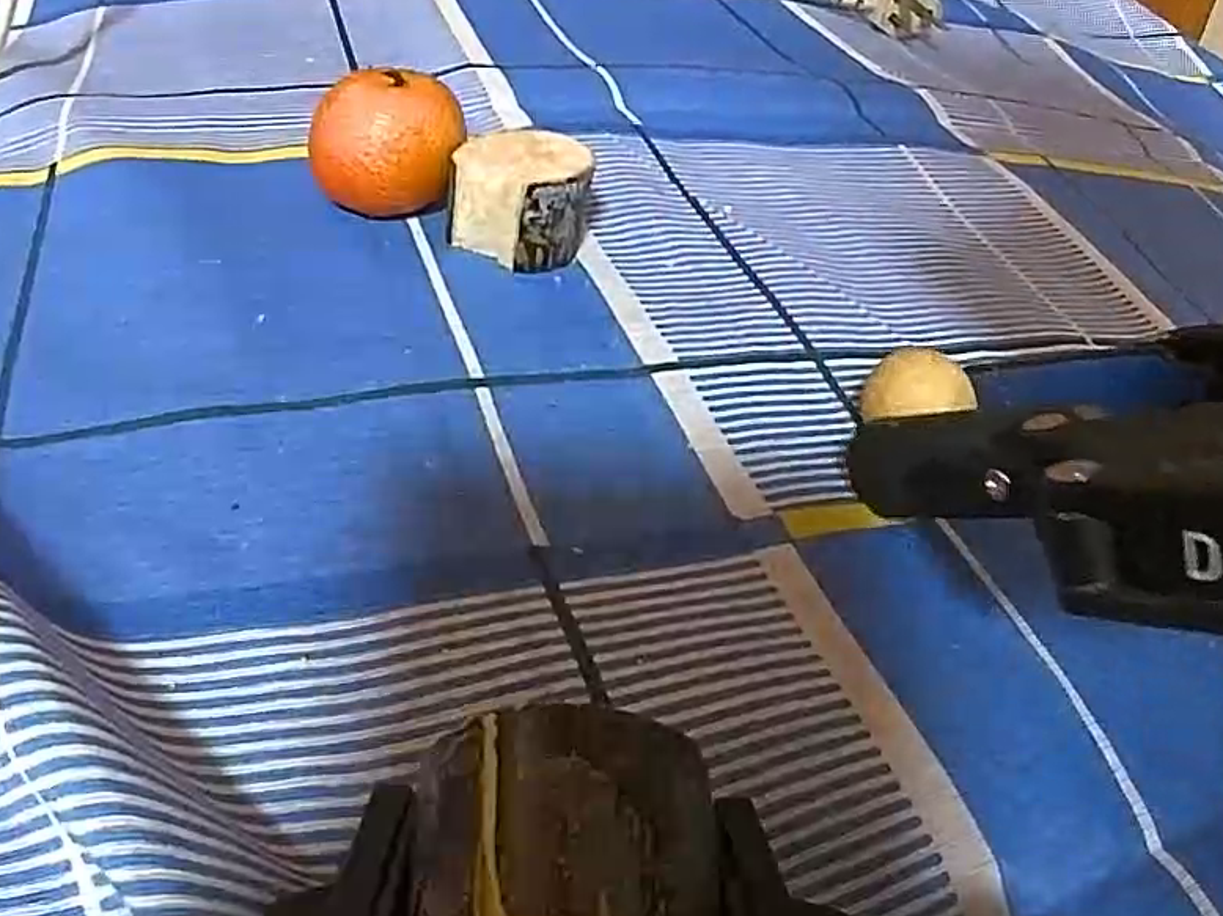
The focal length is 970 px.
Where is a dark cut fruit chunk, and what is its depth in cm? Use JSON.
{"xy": [566, 888], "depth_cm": 8.6}
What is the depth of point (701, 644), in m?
0.147
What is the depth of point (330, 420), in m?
0.171
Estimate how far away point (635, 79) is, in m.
0.289
